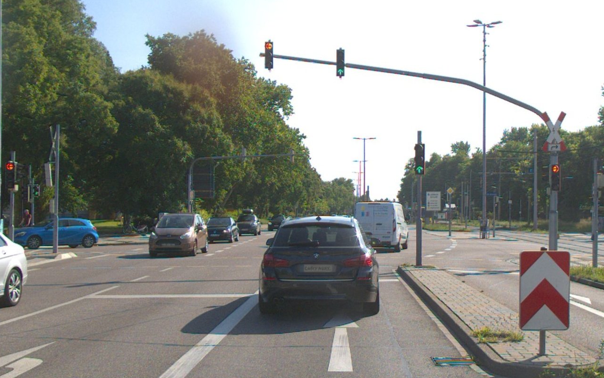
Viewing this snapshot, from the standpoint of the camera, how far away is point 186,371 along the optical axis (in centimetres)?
741

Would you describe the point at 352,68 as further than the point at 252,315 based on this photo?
Yes

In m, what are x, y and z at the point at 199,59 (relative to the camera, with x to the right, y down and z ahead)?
(-8.75, -10.53, 66.22)

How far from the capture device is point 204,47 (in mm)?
65235

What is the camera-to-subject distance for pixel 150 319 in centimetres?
1138

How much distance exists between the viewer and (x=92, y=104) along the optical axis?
2002 inches

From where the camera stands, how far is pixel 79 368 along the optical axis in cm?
777

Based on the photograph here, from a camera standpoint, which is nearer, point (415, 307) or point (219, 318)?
point (219, 318)

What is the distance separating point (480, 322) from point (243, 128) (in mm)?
55974

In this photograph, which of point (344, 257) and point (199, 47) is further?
point (199, 47)

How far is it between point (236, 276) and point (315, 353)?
10960 millimetres

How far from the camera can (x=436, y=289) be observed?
45.9ft

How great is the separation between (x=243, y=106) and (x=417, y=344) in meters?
58.7

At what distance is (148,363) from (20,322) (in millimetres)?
4211

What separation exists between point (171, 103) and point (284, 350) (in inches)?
1937

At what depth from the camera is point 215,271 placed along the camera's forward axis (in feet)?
68.5

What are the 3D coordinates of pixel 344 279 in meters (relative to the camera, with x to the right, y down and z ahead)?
(0.61, 1.21, 10.67)

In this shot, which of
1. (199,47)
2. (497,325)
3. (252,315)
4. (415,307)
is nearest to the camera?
(497,325)

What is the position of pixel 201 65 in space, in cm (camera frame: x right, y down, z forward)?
(-789, -928, 6099)

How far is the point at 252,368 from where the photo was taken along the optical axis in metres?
7.56

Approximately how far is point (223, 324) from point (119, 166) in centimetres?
4652

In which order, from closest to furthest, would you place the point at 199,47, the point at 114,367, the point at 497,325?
the point at 114,367 < the point at 497,325 < the point at 199,47

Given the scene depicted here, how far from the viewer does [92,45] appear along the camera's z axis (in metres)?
58.3
